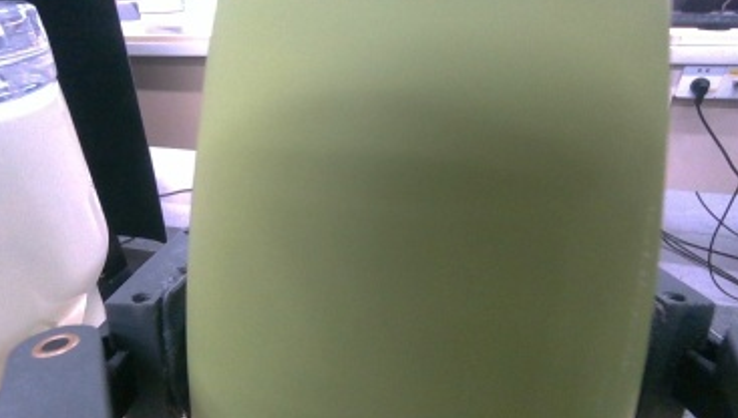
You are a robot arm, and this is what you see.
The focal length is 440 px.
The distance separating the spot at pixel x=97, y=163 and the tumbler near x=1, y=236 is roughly one hundred thirty-nine centimetres.
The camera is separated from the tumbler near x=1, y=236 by eight centimetres.
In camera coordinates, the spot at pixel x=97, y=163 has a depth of one hundred twenty-five centimetres.
